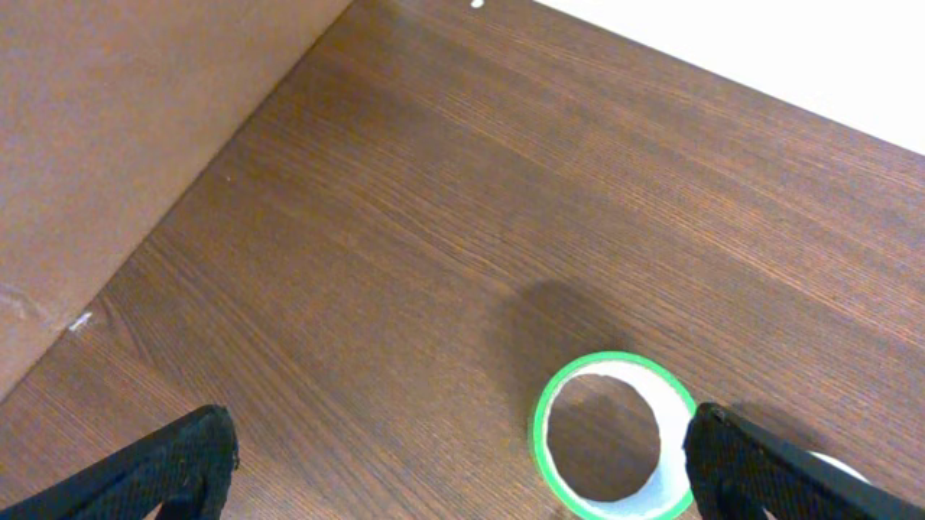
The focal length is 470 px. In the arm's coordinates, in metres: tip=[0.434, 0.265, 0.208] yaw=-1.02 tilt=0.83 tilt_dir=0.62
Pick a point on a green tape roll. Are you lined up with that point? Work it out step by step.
Green tape roll: at (662, 497)
Going straight down, the gripper lands at: (486, 438)
Offset right in the picture ≈ 0.096 m
Offset up in the picture ≈ -0.029 m
Picture right, in the arm's axes = (cos(yaw), sin(yaw)) = (cos(-1.02), sin(-1.02)) = (0.523, -0.852)
Picture up, in the arm's axes = (-sin(yaw), cos(yaw)) = (0.852, 0.523)
Move = offset right · picture right + offset up · picture up = 0.096 · (0.523, -0.852) + (-0.029) · (0.852, 0.523) = (0.026, -0.097) m
New position = tip + move = (0.434, 0.265) + (0.026, -0.097) = (0.460, 0.168) m
Distance to move = √(0.026² + (-0.097)²) = 0.100 m
Lined up (within 0.02 m)? 0.100 ≥ 0.02, so no
